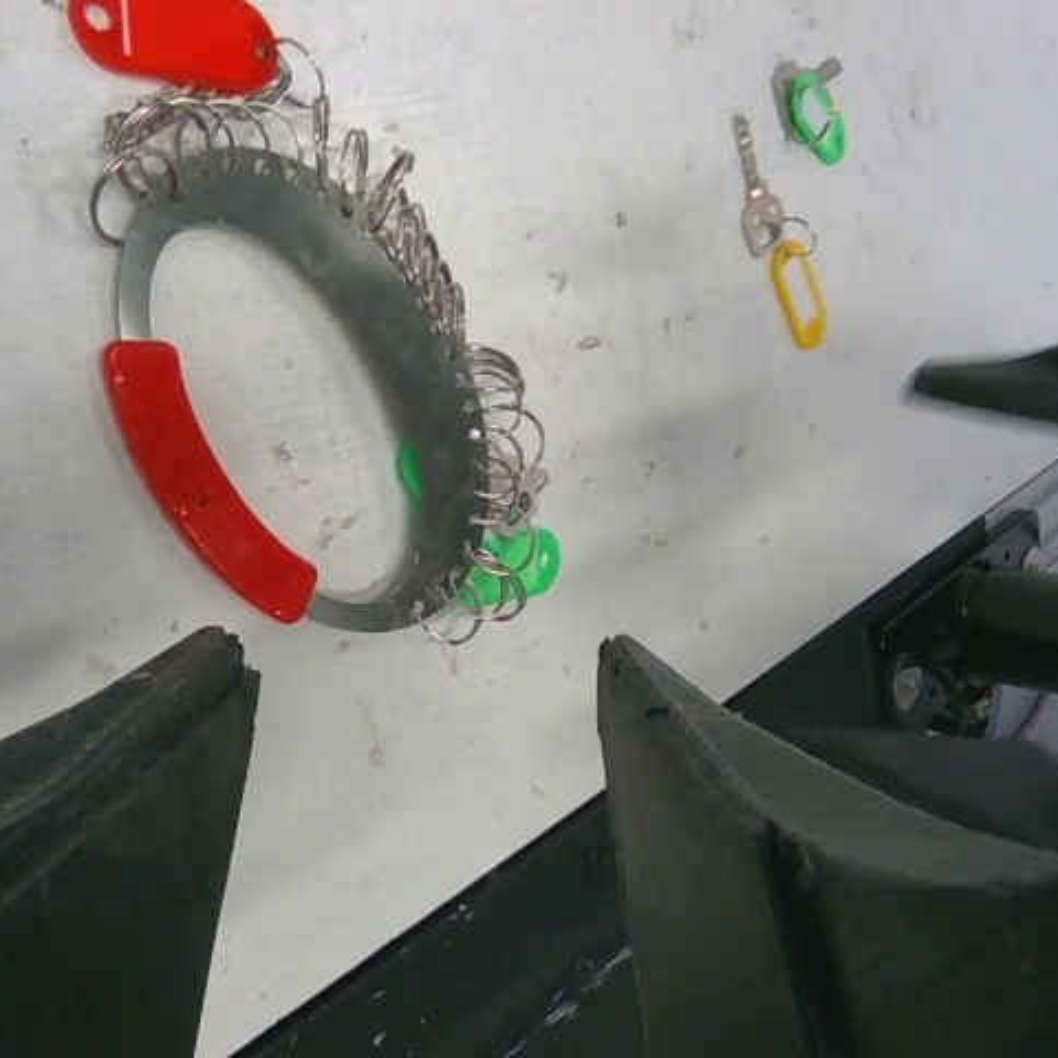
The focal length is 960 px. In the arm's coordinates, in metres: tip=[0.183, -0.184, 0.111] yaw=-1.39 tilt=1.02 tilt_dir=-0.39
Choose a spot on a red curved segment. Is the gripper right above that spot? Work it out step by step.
Red curved segment: at (232, 541)
Where the gripper would land: (146, 580)
Offset right in the image ≈ 0.020 m
Offset up in the image ≈ 0.010 m
Image right, in the arm's axes = (cos(yaw), sin(yaw)) = (cos(-1.39), sin(-1.39)) = (0.180, -0.984)
Image up, in the arm's axes = (-sin(yaw), cos(yaw)) = (0.984, 0.180)
Move = offset right * image right + offset up * image up = 0.020 * (0.180, -0.984) + 0.010 * (0.984, 0.180) = (0.013, -0.018) m
Goal = tip + move = (0.183, -0.184) + (0.013, -0.018) = (0.196, -0.202) m
Distance to move = sqrt(0.013^2 + (-0.018)^2) = 0.022 m
Lined up (within 0.02 m)? 0.022 >= 0.02, so no
